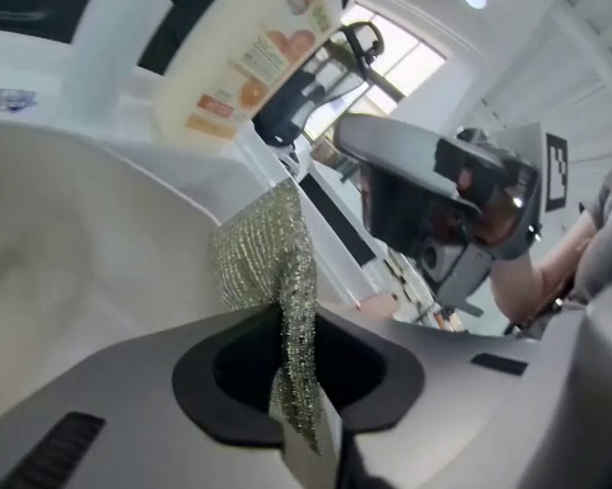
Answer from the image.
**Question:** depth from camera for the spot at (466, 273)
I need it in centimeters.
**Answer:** 11.7

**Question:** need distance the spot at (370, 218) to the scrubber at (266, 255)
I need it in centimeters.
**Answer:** 9.2

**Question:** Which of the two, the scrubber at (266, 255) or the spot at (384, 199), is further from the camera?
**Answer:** spot at (384, 199)

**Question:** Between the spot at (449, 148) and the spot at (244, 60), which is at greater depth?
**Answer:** spot at (244, 60)

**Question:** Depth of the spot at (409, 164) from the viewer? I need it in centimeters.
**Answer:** 9.2

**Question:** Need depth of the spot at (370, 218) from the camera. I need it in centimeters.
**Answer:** 15.1

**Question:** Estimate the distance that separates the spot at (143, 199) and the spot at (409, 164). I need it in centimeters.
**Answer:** 18.0

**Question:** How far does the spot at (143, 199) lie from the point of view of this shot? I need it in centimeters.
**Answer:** 11.3

